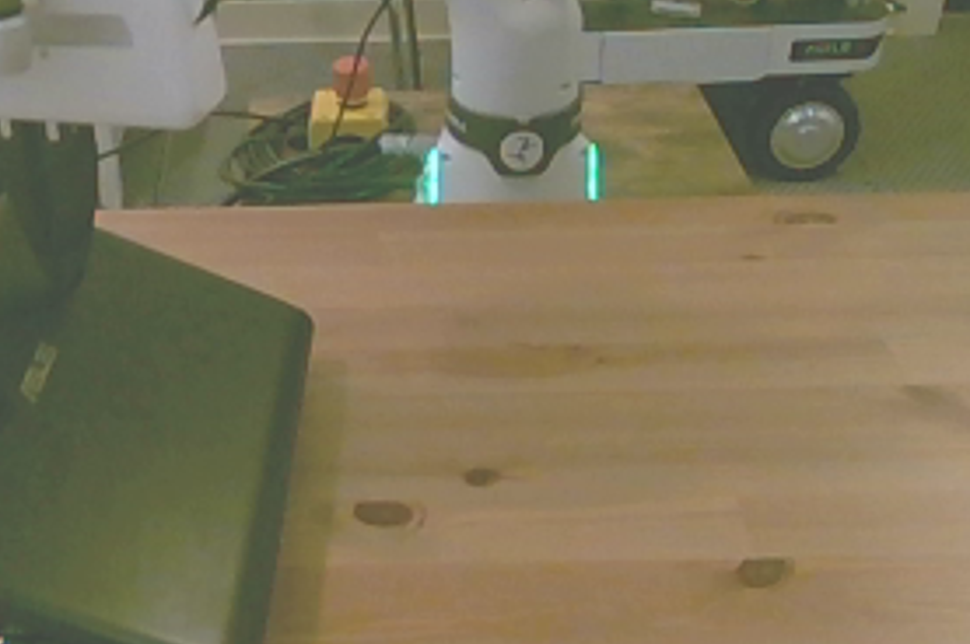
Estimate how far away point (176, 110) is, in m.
0.632
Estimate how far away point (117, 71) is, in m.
0.635
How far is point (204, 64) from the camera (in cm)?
63.2
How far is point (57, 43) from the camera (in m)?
0.641
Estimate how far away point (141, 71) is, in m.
0.630
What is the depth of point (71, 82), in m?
0.647
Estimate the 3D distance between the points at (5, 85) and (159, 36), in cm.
9.3
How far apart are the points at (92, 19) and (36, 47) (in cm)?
3.5
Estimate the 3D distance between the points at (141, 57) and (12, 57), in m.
0.071
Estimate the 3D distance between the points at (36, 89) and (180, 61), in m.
0.081
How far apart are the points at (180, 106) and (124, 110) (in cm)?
3.0
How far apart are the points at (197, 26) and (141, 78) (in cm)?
3.5
